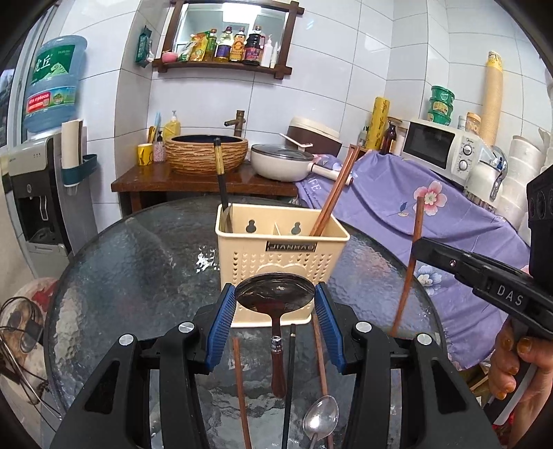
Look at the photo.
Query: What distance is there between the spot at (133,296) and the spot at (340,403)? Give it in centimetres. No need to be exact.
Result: roughly 34 centimetres
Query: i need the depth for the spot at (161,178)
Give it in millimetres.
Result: roughly 757 millimetres
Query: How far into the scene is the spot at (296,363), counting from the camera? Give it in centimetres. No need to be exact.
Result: roughly 24 centimetres
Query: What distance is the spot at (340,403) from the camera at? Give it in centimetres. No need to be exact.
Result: roughly 19 centimetres
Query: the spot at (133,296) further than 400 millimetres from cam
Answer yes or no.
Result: no
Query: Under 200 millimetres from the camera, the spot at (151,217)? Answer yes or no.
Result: no
